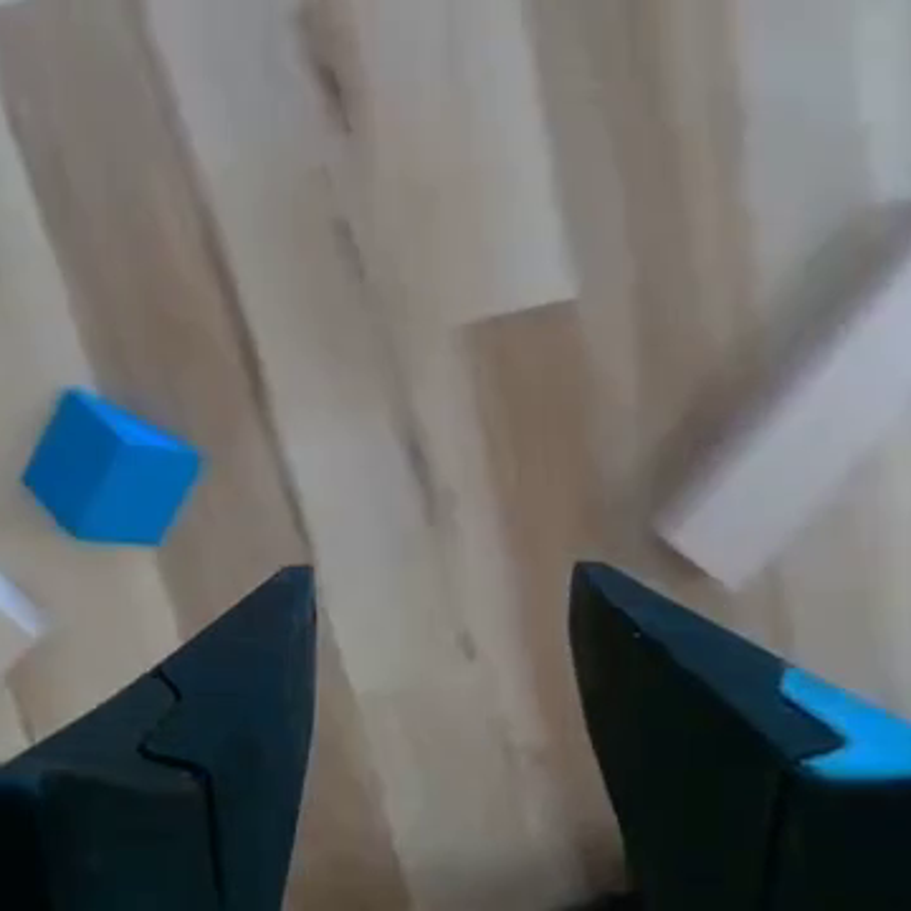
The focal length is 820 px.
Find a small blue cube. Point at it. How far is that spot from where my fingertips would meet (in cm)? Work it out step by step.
Where the fingertips would meet: pixel (449, 598), depth ≈ 10.9 cm
Small blue cube: pixel (115, 469), depth ≈ 20.9 cm
Ahead = object depth - fingertip depth = 20.9 - 10.9 = 10.0 cm
Right of the fingertips ≈ -7.6 cm
Down from the fingertips ≈ -1.6 cm
Distance = √(ahead² + right² + down²) = √(10.0² + (-7.6)² + (-1.6)²) = 12.7 cm
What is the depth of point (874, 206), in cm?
23.4
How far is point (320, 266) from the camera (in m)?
0.223
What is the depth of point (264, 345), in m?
0.228
